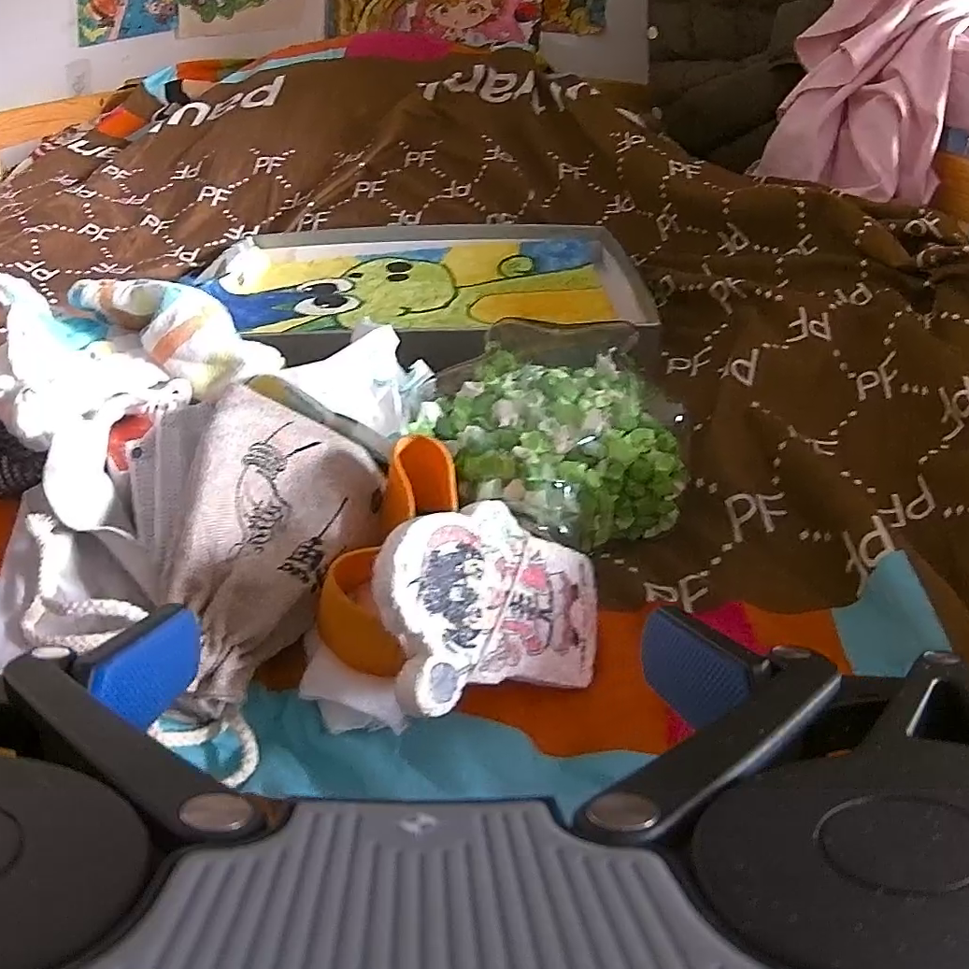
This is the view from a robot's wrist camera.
Cropping away the half of the image without the part of the striped white cloth located at (x=170, y=337), which half would be kept, right or left?
left
Poking the striped white cloth located at (x=170, y=337) so it moves away from the image's vertical centre line: left or right side?
right
